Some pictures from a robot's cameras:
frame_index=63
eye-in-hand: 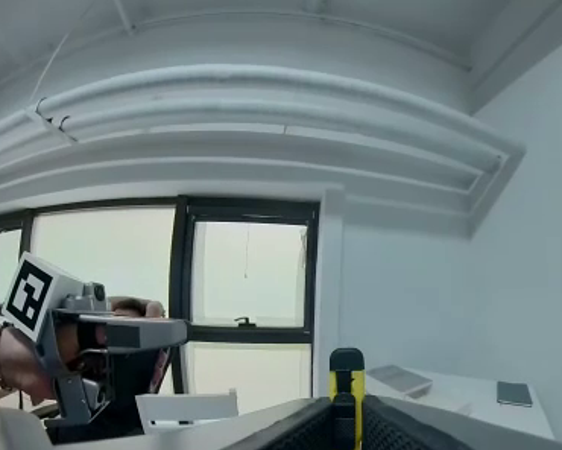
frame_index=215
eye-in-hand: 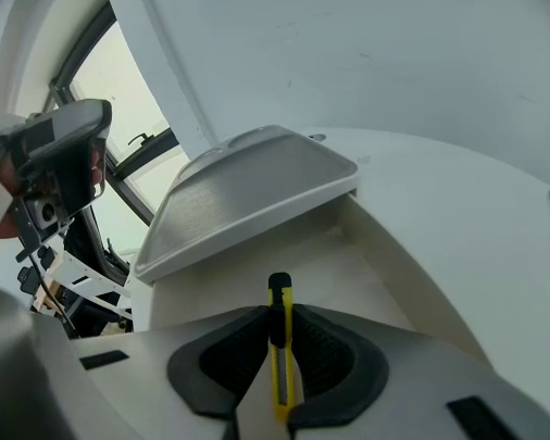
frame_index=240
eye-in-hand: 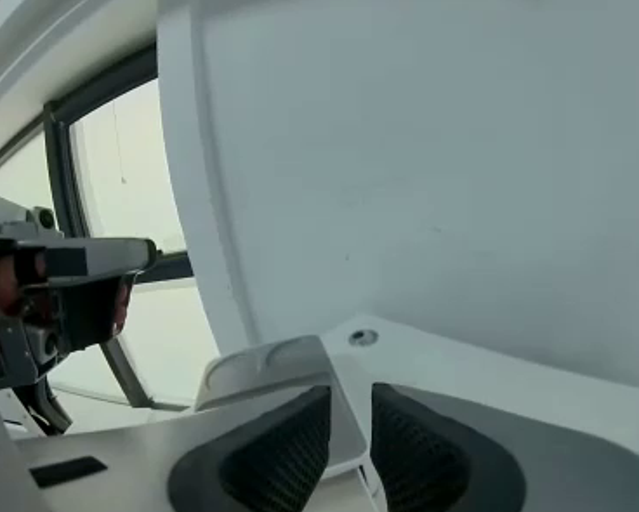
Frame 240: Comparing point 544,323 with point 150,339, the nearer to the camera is point 544,323.
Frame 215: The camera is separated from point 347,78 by 0.4m.
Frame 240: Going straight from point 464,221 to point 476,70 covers 0.4m.
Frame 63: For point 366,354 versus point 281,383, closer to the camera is point 366,354.
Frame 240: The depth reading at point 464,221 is 0.6m.
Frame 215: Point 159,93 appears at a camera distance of 0.4m.
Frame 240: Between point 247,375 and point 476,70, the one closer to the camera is point 247,375.
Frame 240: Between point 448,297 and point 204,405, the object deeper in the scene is point 448,297.
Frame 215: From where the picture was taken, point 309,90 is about 0.4m away.
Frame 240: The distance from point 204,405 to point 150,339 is 1.2m.
